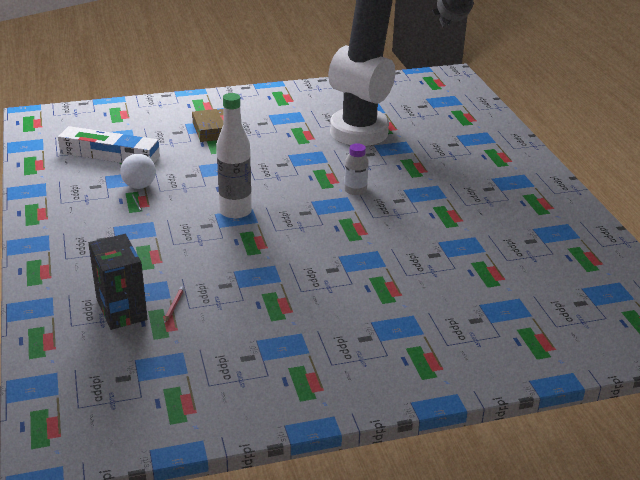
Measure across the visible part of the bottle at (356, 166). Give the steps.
True size ≈ 9.8 cm
Opposite edges: (355, 194), (357, 144)
Size in pixels = √((357 − 355)² + (194 − 144)²) = 50 px
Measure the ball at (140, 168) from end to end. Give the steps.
True size ≈ 6.4 cm
Opposite edges: (126, 183), (150, 159)
Size in pixels = √((150 − 126)² + (183 − 159)²) = 34 px
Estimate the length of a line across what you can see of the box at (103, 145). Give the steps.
True size ≈ 20.7 cm
Opposite edges: (58, 139), (159, 153)
Size in pixels = √((159 − 58)² + (153 − 139)²) = 102 px
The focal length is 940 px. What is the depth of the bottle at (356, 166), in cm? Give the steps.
Distance = focal length × true size / size in pixels = 940 × 9.8 / 50 = 184.2 cm
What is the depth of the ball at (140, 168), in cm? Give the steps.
Distance = focal length × true size / size in pixels = 940 × 6.4 / 34 = 176.9 cm
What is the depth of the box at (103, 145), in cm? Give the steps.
Distance = focal length × true size / size in pixels = 940 × 20.7 / 102 = 190.8 cm
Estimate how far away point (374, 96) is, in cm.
190.0
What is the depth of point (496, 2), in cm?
495.0
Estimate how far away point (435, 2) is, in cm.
401.4
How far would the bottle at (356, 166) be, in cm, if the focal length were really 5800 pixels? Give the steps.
Distance = focal length × true size / size in pixels = 5800 × 9.8 / 50 = 1136.8 cm
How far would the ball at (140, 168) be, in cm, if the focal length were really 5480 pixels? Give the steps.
Distance = focal length × true size / size in pixels = 5480 × 6.4 / 34 = 1031.5 cm
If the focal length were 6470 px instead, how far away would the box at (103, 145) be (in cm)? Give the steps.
Distance = focal length × true size / size in pixels = 6470 × 20.7 / 102 = 1313.0 cm
